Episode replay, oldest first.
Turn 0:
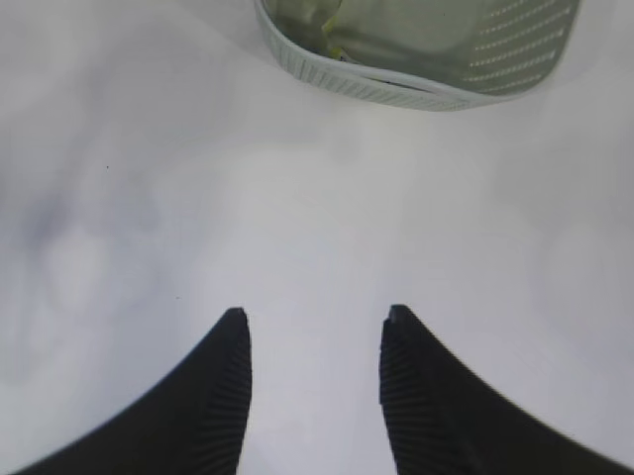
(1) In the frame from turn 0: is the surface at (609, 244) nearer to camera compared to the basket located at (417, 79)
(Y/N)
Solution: N.
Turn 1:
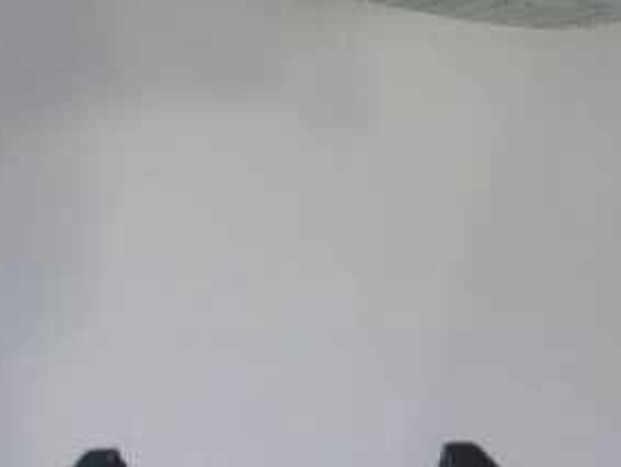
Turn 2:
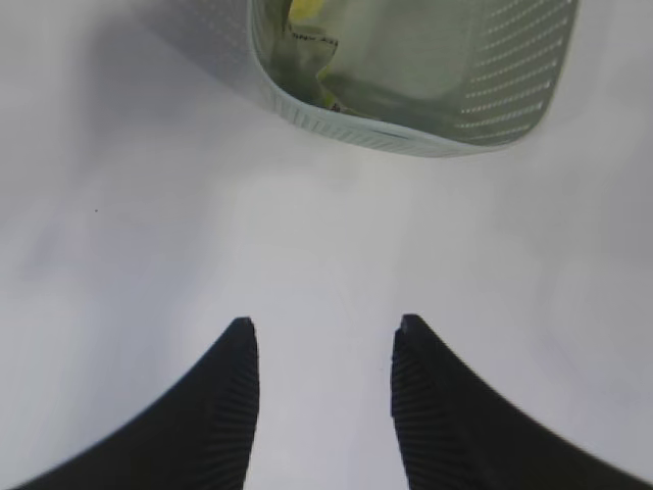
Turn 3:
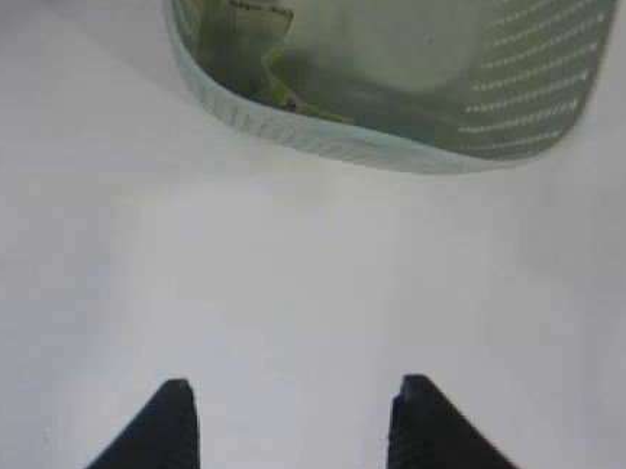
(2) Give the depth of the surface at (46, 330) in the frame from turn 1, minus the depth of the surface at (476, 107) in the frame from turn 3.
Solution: -4 centimetres.
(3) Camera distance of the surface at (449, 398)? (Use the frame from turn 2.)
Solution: About 8 centimetres.
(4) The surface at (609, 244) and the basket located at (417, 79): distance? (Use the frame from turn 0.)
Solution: About 21 centimetres.
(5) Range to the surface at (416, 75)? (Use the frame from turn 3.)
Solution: About 34 centimetres.
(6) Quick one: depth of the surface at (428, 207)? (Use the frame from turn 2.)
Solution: About 32 centimetres.
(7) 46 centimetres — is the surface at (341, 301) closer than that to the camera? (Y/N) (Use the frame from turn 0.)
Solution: Y.
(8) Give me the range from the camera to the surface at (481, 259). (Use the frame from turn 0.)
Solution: About 32 centimetres.
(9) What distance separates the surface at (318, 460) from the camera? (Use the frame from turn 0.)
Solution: About 30 centimetres.
